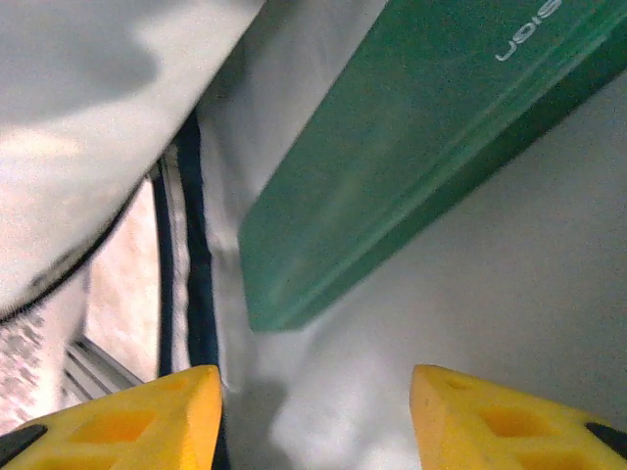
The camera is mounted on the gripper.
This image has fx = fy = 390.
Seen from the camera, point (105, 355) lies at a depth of 0.496 meters.
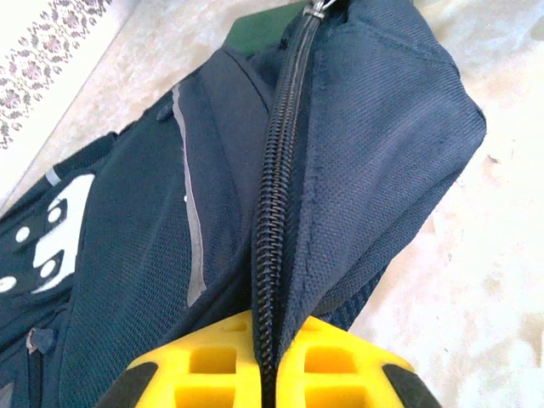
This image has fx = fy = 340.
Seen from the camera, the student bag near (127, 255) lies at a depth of 0.169 meters.
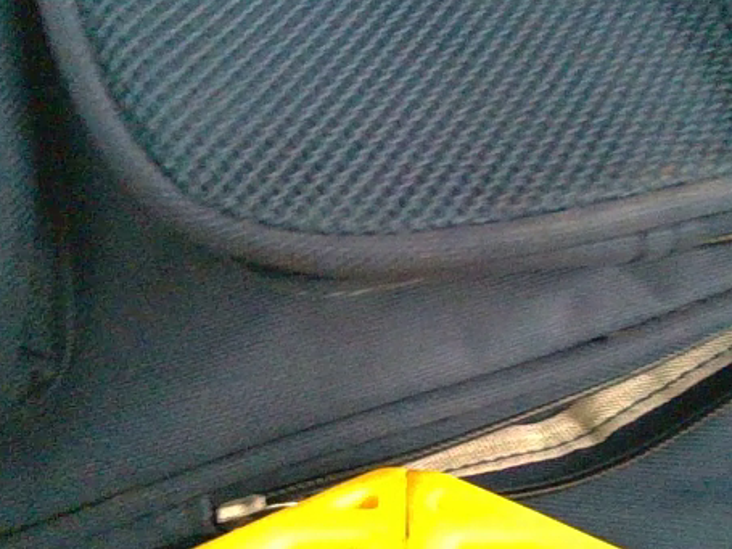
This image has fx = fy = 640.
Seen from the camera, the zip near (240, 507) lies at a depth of 0.097 meters.
